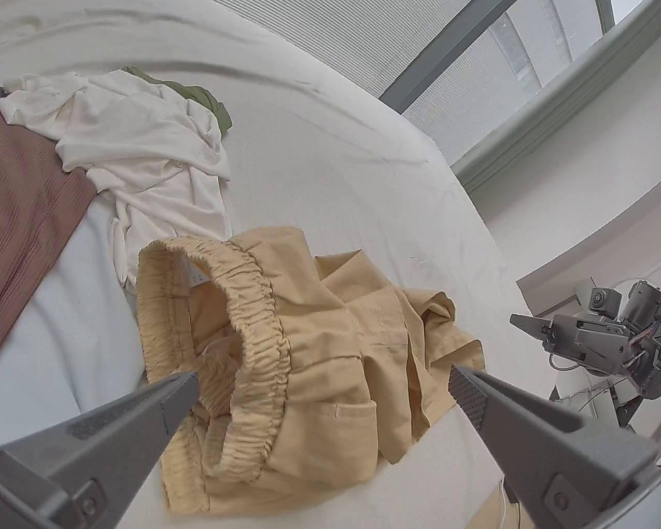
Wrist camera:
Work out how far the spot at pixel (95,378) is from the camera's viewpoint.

13 centimetres

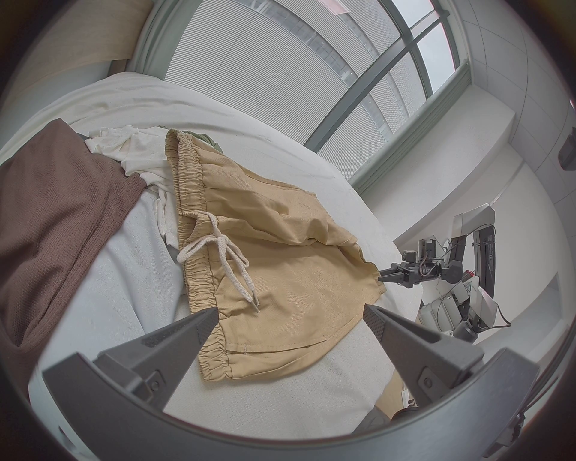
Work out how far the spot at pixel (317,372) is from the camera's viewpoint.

17 centimetres

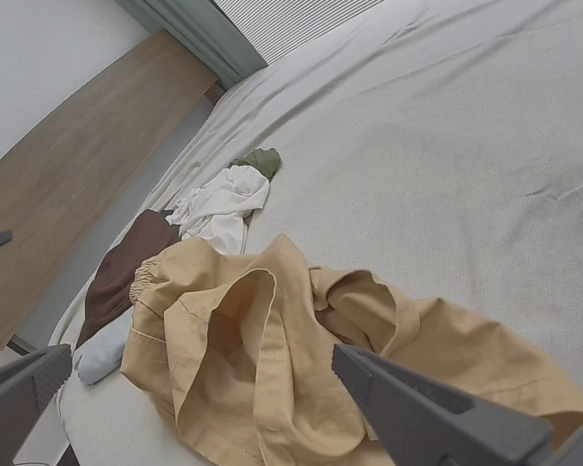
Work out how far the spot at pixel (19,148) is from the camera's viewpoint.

60 centimetres

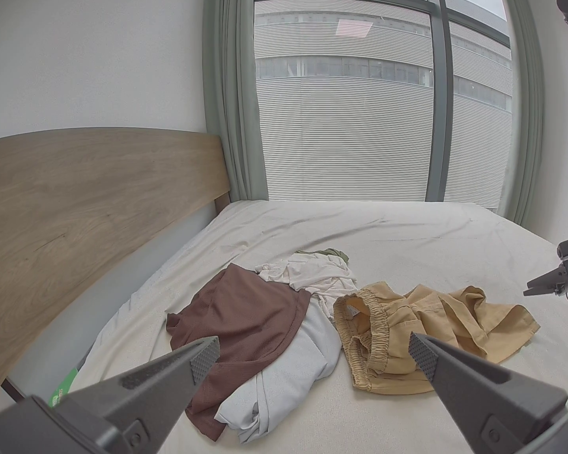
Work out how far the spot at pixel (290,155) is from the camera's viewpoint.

144 centimetres

